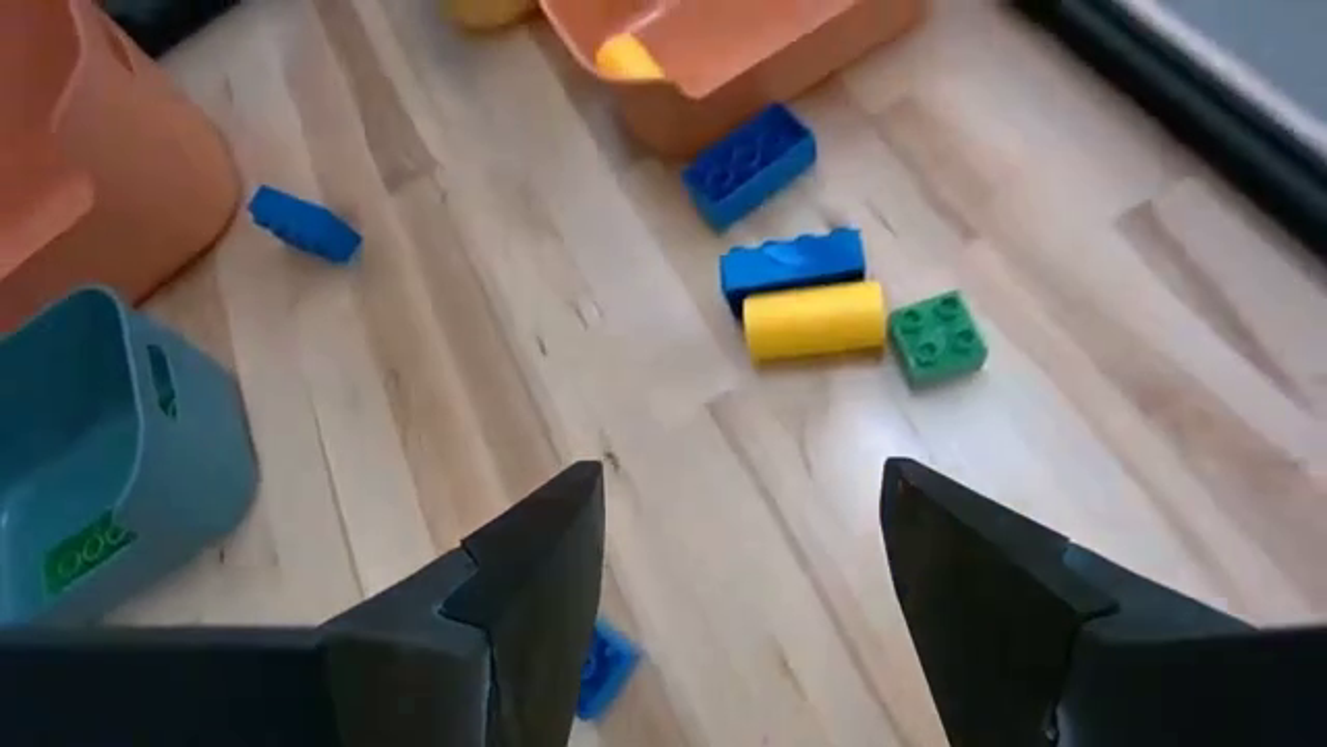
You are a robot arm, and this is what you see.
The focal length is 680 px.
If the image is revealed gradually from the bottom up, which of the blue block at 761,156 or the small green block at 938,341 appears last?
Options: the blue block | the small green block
the blue block
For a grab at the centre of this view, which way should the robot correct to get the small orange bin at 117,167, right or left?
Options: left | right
left
